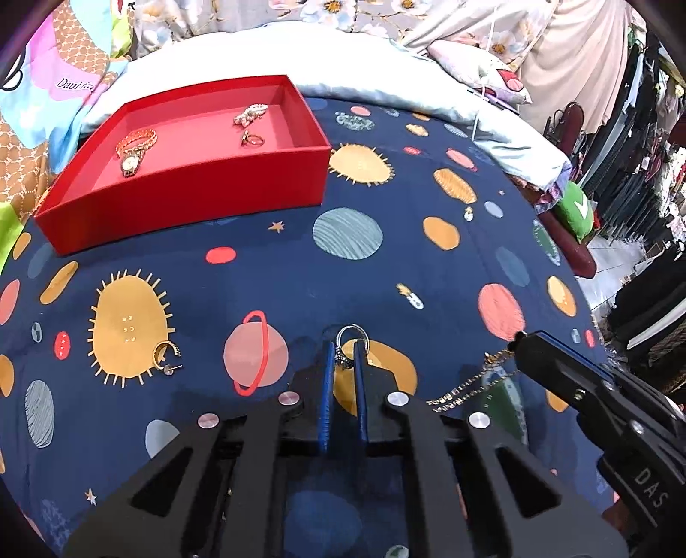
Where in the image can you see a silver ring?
[352,339]

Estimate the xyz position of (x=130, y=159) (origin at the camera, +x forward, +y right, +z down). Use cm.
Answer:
(18.3, -21.6, -12.1)

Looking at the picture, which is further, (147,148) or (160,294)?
(147,148)

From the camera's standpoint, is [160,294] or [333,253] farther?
[333,253]

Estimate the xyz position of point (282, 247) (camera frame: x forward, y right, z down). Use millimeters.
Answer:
(168, -40, -21)

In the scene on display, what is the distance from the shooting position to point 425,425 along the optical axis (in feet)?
0.214

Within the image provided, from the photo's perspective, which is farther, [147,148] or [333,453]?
[147,148]

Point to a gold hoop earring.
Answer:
(166,355)

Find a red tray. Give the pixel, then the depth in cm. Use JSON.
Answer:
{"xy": [206, 193], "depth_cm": 14.9}

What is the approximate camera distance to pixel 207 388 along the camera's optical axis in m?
0.113

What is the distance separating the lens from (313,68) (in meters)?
0.367

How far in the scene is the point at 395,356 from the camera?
0.464ft

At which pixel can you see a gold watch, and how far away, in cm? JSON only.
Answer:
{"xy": [133, 150], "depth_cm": 19.8}

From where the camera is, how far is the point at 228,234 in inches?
6.48

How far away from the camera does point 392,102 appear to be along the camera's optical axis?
366 mm

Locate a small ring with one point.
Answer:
[253,138]

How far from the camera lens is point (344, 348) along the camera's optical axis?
0.139 meters

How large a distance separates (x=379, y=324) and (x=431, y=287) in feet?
0.163

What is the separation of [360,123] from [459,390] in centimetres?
32.5

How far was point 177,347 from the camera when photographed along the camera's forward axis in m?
0.119

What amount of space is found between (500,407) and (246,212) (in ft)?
0.711

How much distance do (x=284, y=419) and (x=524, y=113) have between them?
1.507 m
